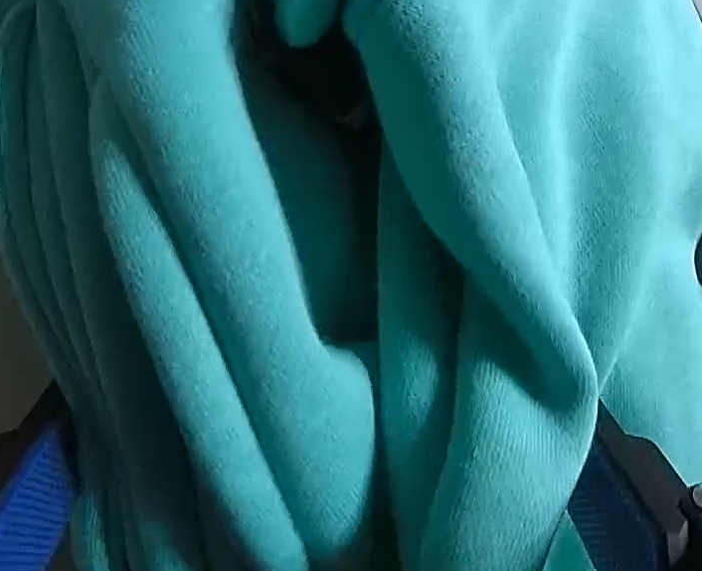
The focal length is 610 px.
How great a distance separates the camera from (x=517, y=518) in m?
0.078

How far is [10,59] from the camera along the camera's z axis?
0.090 meters

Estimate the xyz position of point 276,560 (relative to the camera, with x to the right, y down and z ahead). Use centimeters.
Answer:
(-1.0, 4.0, 8.2)

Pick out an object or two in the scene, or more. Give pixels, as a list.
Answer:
- teal sweatshirt [320, 53]

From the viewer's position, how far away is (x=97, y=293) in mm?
84

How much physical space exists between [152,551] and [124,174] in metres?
0.061

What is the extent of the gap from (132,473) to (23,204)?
0.049m

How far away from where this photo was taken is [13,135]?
92 millimetres

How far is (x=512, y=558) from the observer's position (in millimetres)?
78

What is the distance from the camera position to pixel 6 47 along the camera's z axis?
0.293 ft

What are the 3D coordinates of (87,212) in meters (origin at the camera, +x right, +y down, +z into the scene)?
(-0.038, -0.010, 0.083)

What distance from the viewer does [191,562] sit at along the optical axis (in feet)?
0.300

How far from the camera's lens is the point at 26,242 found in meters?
0.094
